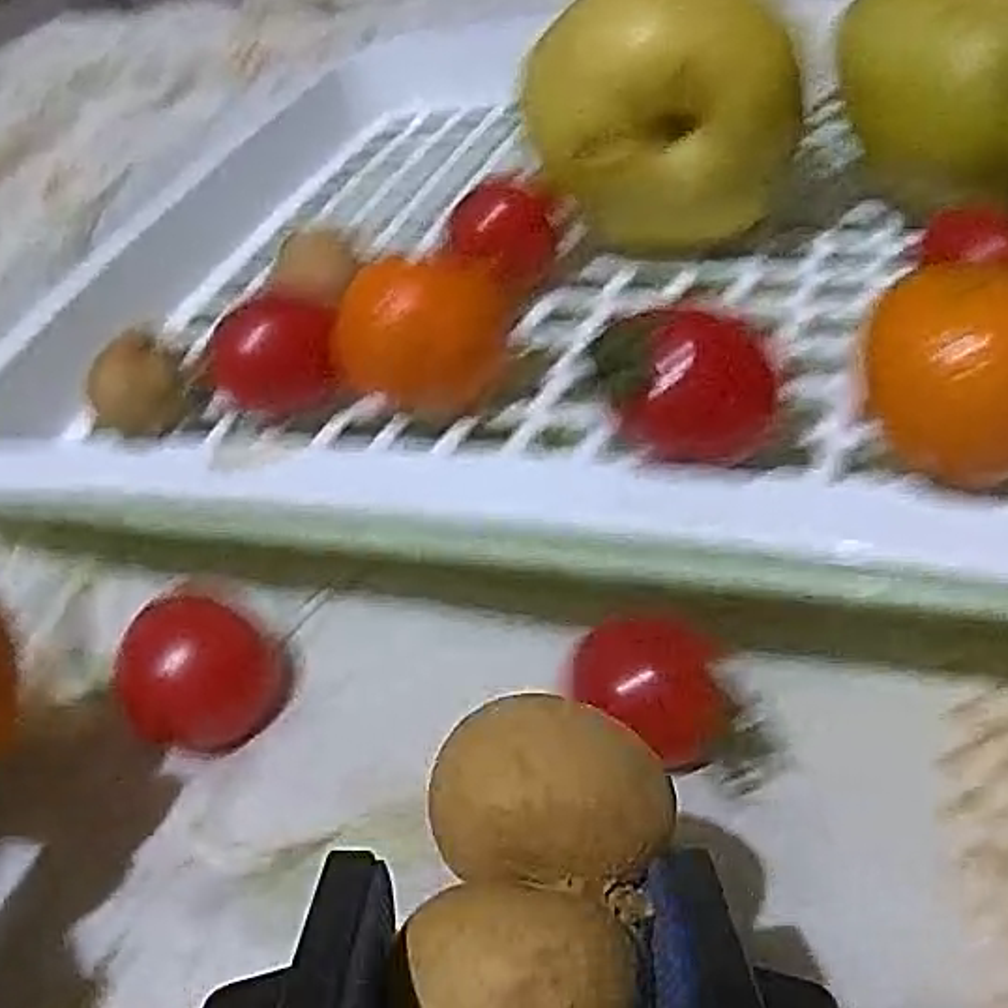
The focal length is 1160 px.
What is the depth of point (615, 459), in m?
0.222
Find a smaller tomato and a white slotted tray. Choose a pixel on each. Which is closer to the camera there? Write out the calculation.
Smaller tomato: pixel (195, 677), depth ≈ 19.7 cm
White slotted tray: pixel (748, 533), depth ≈ 16.1 cm
Depths: 16.1 < 19.7
Closer: white slotted tray
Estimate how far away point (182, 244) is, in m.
0.327
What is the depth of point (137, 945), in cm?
17.6
